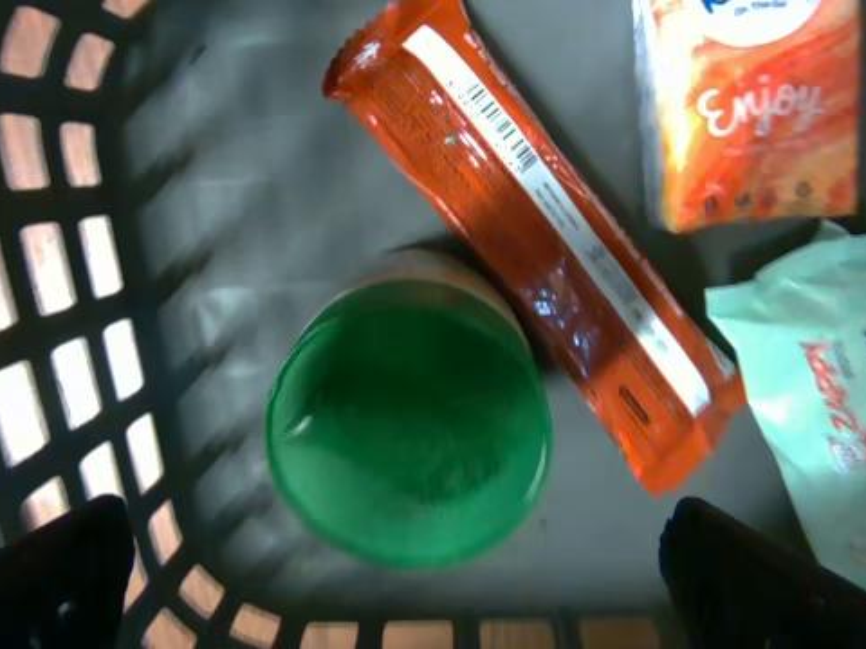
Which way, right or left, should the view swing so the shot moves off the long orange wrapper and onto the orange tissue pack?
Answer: right
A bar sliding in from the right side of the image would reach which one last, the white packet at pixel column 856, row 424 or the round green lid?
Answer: the round green lid
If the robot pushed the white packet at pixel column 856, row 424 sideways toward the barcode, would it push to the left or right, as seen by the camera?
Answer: left
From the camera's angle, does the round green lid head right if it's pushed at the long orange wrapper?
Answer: yes
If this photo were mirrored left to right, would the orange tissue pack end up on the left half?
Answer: yes
